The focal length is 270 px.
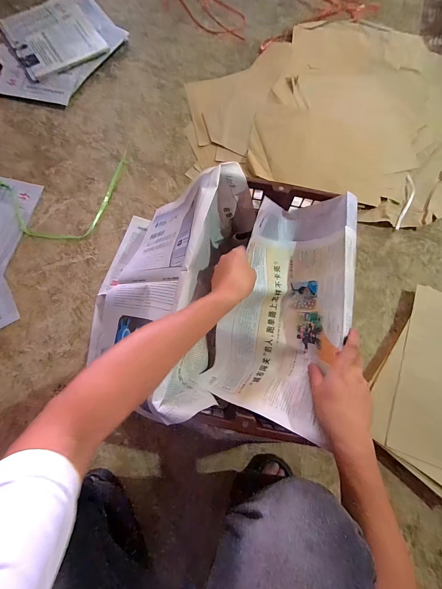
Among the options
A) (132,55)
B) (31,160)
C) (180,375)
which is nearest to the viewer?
(180,375)

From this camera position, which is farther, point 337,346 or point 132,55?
point 132,55

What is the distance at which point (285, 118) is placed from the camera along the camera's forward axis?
2.895 ft

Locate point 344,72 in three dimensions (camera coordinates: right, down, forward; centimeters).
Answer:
(45.1, -81.0, 98.4)

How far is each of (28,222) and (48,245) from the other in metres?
0.099

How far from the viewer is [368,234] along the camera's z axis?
83.6 centimetres

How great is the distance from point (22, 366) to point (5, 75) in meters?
0.999

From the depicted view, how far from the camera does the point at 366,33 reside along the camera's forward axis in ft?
3.364

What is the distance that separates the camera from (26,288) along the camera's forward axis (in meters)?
0.796

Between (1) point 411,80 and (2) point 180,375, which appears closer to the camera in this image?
(2) point 180,375

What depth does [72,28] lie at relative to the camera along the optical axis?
97.0 centimetres

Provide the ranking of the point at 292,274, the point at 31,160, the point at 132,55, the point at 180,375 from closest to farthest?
the point at 180,375 < the point at 292,274 < the point at 31,160 < the point at 132,55

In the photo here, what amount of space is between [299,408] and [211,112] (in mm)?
970

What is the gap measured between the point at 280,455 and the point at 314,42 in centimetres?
138.2

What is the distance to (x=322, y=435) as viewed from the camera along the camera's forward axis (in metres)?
0.419

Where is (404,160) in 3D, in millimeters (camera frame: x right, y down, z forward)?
(611, -447, 897)

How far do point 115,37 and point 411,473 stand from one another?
168.0 cm

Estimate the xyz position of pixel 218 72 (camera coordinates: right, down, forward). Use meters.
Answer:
(-0.010, -0.844, 1.022)

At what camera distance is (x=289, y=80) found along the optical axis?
91.2 cm

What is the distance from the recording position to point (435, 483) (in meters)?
0.668

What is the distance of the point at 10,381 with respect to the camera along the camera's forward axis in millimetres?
715

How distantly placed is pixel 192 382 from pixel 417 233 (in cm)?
80.9

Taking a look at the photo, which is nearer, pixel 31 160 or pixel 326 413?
pixel 326 413
